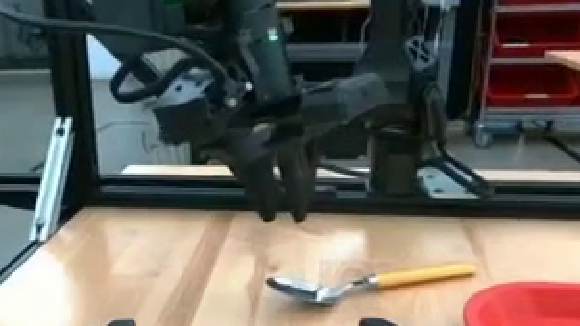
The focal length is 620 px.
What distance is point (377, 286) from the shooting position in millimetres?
514

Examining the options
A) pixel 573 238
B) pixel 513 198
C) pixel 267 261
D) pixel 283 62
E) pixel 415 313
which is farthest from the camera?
pixel 513 198

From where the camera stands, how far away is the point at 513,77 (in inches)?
153.42

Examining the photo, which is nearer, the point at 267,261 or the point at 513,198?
the point at 267,261

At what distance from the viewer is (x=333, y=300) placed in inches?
19.04

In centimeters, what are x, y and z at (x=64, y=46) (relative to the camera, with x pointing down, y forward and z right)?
(-12.5, 64.8, -24.1)

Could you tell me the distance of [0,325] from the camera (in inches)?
17.05

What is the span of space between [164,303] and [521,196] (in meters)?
0.403

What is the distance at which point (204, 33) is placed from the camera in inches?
16.50

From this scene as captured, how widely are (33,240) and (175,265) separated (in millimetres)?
162

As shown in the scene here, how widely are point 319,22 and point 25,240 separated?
3294 mm

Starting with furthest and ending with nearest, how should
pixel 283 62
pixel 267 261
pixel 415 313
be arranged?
1. pixel 267 261
2. pixel 415 313
3. pixel 283 62

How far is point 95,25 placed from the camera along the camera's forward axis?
15.63 inches

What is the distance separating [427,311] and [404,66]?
0.859ft

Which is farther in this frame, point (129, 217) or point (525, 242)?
point (129, 217)

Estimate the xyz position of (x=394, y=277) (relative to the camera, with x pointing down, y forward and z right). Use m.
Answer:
(0.093, 0.517, 0.083)

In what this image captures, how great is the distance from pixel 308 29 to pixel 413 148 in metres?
3.157

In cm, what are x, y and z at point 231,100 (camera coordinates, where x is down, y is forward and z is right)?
(-4.1, 41.9, -4.0)

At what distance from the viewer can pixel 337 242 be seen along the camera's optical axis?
602mm

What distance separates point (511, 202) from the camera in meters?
0.678

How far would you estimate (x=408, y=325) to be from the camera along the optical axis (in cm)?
45.7

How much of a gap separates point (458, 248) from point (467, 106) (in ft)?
11.582

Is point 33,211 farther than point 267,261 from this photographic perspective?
Yes
